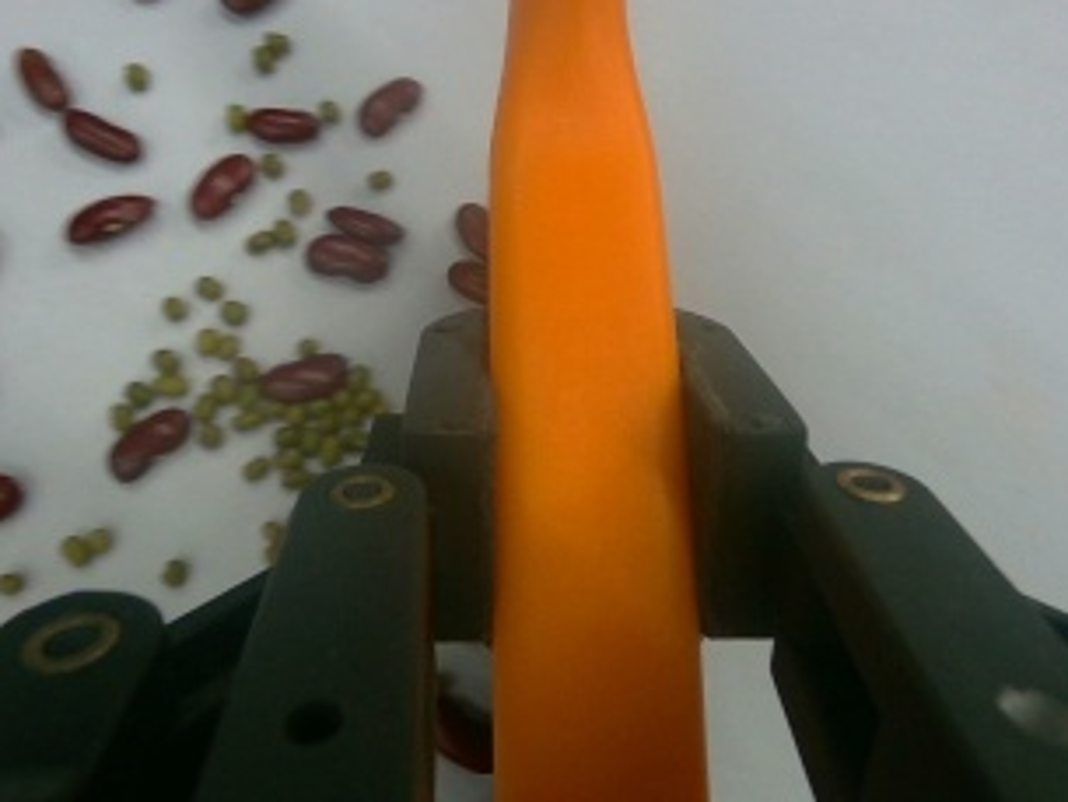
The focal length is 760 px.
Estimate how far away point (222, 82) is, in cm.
16.0
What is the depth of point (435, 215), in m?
0.16
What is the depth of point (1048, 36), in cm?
21.9
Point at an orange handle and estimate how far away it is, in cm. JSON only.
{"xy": [600, 723], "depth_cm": 7.1}
